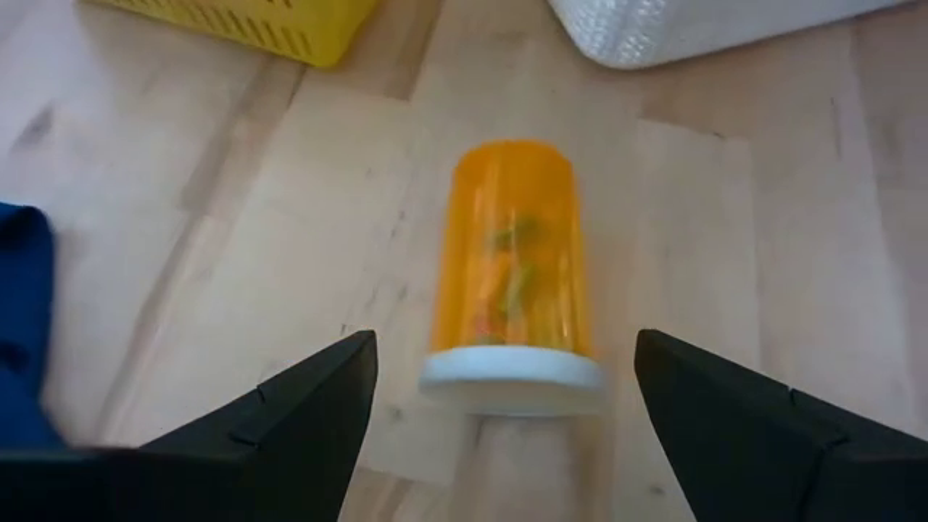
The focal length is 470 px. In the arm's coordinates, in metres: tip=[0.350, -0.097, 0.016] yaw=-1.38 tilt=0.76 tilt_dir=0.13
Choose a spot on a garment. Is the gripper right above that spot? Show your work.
Garment: at (26, 245)
Where the gripper would land: (511, 347)
Offset right in the picture ≈ -0.146 m
Offset up in the picture ≈ 0.037 m
Picture right, in the arm's axes = (cos(yaw), sin(yaw)) = (cos(-1.38), sin(-1.38)) = (0.190, -0.982)
Picture up, in the arm's axes = (-sin(yaw), cos(yaw)) = (0.982, 0.190)
Move = offset right · picture right + offset up · picture up = -0.146 · (0.190, -0.982) + 0.037 · (0.982, 0.190) = (0.009, 0.150) m
Target = tip + move = (0.350, -0.097) + (0.009, 0.150) = (0.359, 0.053) m
Distance to move = √(0.009² + 0.150²) = 0.150 m
Lined up (within 0.02 m)? 0.150 ≥ 0.02, so no
